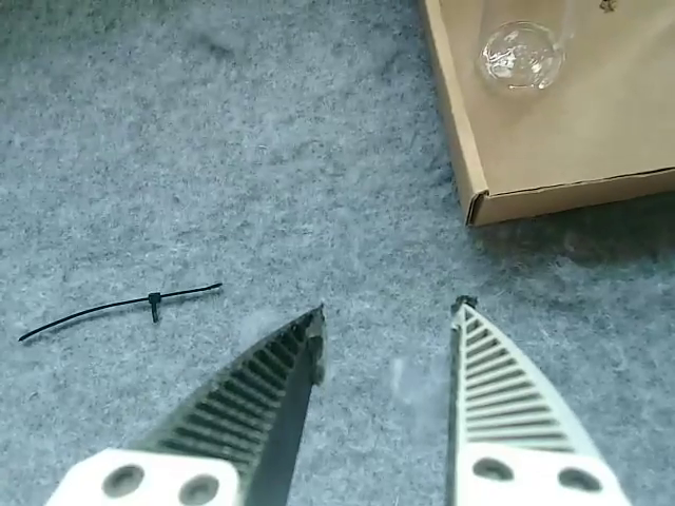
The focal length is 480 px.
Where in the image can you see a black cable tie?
(154, 299)

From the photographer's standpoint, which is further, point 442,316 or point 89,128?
point 89,128

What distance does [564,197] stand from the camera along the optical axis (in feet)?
0.582

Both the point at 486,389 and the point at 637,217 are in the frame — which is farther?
the point at 637,217

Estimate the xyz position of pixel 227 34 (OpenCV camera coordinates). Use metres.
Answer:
(-0.059, -0.117, 0.256)

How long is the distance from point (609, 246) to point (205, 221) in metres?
0.180

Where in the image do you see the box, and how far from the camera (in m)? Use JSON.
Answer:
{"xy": [476, 199], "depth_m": 0.174}

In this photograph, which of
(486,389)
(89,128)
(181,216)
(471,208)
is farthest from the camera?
(89,128)

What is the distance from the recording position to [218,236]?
230 millimetres

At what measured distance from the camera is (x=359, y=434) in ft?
0.647

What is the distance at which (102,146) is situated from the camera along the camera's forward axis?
255 mm

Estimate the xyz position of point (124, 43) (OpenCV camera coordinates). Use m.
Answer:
(-0.120, -0.118, 0.269)

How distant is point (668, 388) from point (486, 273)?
0.078m

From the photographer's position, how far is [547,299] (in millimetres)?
194

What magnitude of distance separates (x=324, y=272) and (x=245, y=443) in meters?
0.131

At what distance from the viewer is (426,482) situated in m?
0.189

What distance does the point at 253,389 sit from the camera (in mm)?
100

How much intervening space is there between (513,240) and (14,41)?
309 mm

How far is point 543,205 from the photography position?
0.186 meters
